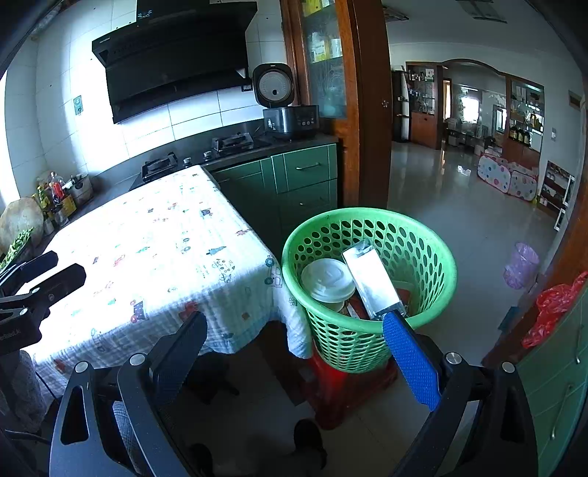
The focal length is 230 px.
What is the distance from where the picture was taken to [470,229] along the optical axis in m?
1.56

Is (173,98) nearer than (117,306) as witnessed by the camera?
No

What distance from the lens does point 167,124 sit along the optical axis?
1.09m

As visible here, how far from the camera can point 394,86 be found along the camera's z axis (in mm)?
3600

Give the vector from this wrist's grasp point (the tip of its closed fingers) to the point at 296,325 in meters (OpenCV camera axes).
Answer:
(0.004, 0.080, 0.206)

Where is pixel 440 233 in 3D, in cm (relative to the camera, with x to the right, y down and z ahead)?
(119.5, -13.0, 155.8)

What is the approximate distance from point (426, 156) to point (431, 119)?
1211 millimetres

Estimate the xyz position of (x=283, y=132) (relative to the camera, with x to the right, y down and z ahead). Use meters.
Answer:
(-0.048, -0.607, 1.056)

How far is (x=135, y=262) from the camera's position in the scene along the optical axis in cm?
33.0

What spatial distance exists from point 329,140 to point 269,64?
2.016 ft

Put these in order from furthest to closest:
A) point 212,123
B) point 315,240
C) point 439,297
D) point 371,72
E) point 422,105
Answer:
point 422,105 → point 212,123 → point 371,72 → point 315,240 → point 439,297

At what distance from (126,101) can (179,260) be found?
1.30m

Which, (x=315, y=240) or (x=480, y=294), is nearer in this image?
(x=315, y=240)

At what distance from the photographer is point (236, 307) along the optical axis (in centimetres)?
30.2

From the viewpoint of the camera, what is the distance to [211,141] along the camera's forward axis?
4.176 ft

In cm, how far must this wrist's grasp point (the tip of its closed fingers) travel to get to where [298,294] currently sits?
13.8

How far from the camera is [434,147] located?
3835mm

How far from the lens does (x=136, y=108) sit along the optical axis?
894mm

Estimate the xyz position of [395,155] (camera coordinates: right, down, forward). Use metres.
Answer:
(1.783, -1.648, 3.415)

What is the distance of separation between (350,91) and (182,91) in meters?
0.96

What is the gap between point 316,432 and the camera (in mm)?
637

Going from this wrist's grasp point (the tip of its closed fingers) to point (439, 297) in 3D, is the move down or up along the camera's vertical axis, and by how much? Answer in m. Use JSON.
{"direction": "down", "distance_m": 0.024}

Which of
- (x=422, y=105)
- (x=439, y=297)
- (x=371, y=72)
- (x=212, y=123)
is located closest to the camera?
(x=439, y=297)

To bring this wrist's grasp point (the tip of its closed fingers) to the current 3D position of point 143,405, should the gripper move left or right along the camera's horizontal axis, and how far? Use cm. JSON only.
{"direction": "left", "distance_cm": 4.4}

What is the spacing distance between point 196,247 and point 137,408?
325mm

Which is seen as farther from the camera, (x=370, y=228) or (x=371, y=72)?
(x=371, y=72)

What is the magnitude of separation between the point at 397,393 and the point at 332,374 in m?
0.56
